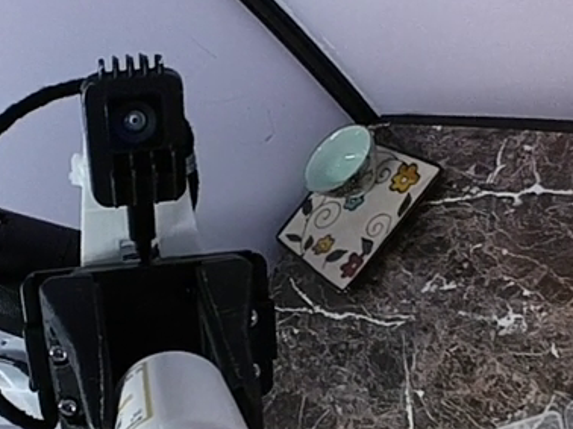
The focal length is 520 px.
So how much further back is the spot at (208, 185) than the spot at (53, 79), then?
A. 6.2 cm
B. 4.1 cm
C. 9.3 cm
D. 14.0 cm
D.
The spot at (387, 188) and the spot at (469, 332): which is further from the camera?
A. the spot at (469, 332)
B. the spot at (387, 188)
B.
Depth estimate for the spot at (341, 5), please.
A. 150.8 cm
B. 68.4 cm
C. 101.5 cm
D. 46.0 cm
B.
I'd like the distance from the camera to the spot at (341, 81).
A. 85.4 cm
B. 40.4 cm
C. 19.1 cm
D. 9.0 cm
A.
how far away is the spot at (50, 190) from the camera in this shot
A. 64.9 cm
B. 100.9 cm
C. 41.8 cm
A.
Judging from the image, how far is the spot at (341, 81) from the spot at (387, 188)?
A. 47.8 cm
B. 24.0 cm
B.
